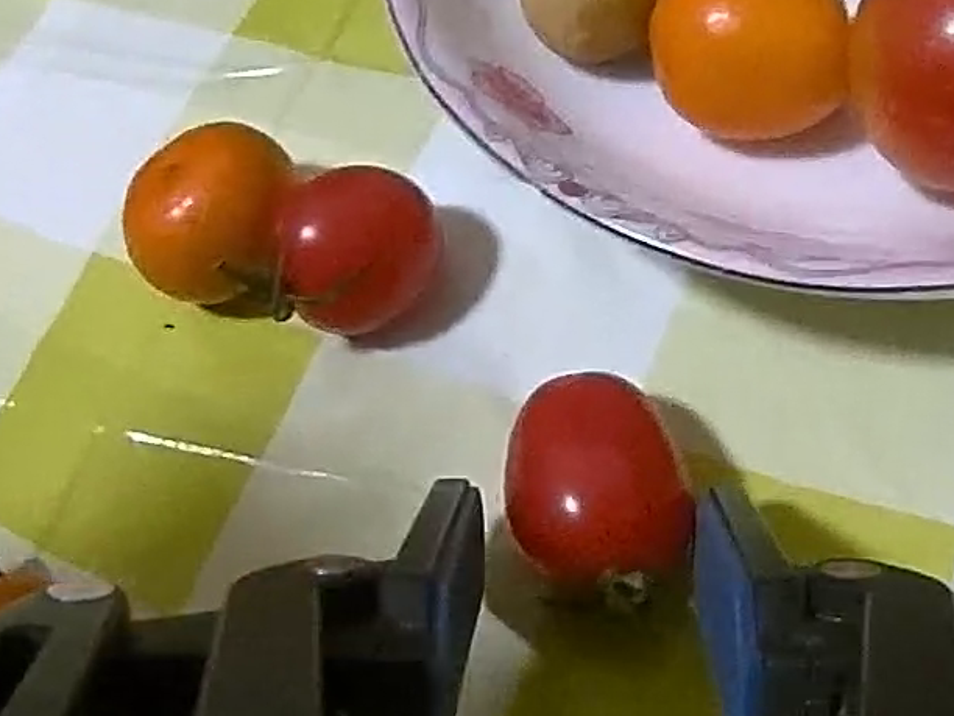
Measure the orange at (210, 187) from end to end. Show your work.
True span ≈ 3.2 cm
Edge pixels: (185, 303), (225, 122)
Apparent span = √((225 − 185)² + (303 − 122)²) = 185 px
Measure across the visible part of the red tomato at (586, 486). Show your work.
True span ≈ 2.2 cm
Edge pixels: (504, 486), (689, 486)
Apparent span = 689 − 504 = 185 px
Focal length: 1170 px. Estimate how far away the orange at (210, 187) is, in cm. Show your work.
Distance from the camera = focal length × true span / apparent span = 1170 × 3.2 / 185 = 20.2 cm
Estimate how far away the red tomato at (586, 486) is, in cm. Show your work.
Distance from the camera = focal length × true span / apparent span = 1170 × 2.2 / 185 = 13.9 cm
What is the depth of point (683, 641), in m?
0.163
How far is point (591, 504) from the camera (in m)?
0.134
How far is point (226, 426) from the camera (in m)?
0.192
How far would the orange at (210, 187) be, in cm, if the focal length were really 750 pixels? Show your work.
Distance from the camera = focal length × true span / apparent span = 750 × 3.2 / 185 = 13.0 cm
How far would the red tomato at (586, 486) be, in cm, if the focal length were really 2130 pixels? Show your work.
Distance from the camera = focal length × true span / apparent span = 2130 × 2.2 / 185 = 25.3 cm
